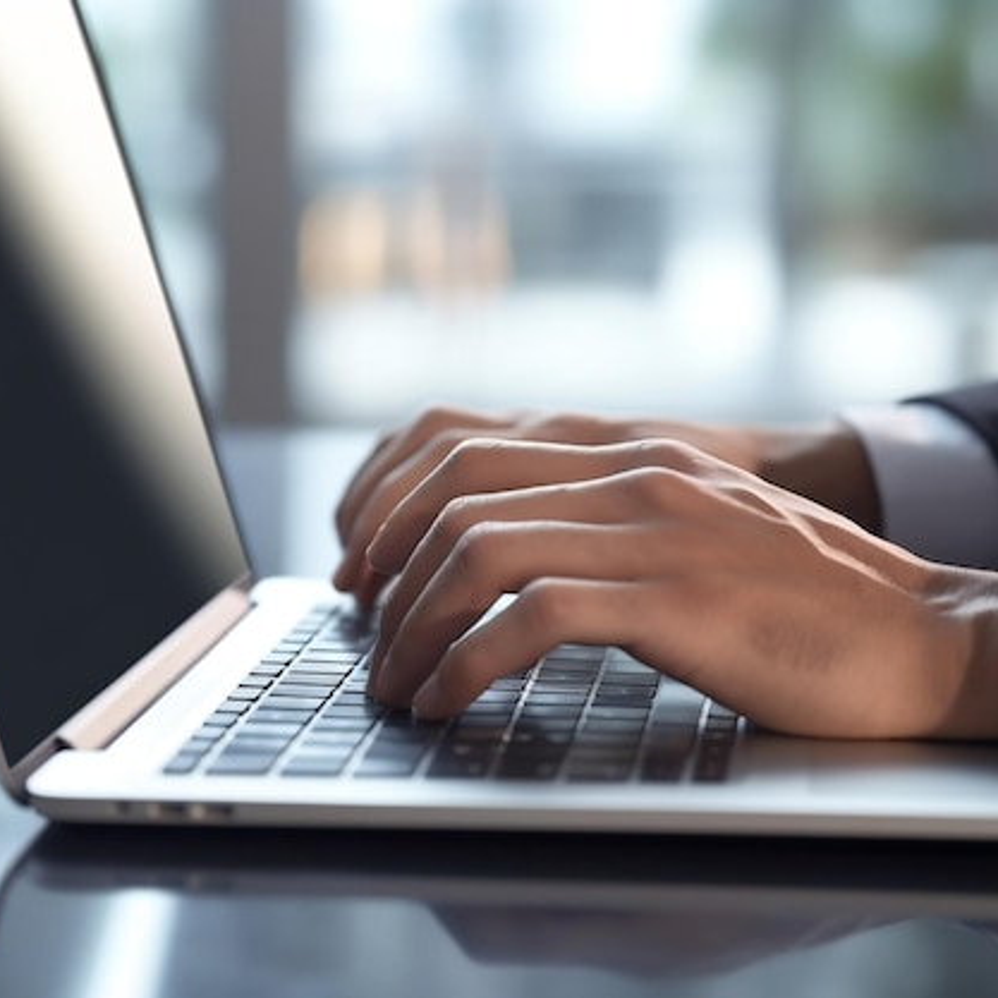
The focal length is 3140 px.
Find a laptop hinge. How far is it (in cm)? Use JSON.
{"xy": [154, 673], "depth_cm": 83.4}
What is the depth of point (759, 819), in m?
0.70
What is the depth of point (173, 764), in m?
0.74
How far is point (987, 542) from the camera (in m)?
1.06
